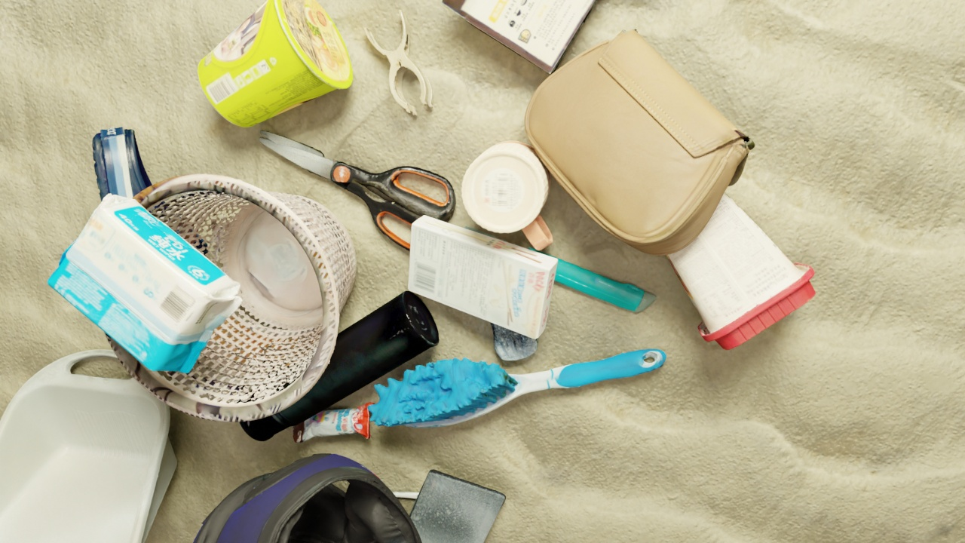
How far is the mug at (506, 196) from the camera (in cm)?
68.6
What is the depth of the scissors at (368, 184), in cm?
75.0
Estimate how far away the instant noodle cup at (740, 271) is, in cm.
67.8
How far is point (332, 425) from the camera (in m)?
0.800
